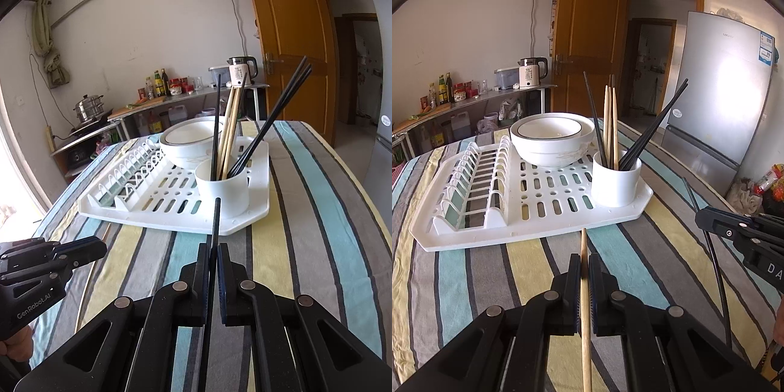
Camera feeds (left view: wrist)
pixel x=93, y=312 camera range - 177 millimetres
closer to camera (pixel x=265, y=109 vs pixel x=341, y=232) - pixel x=341, y=232
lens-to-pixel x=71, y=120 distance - 1496 millimetres
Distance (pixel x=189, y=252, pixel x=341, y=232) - 208 millimetres
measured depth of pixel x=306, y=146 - 375 millimetres
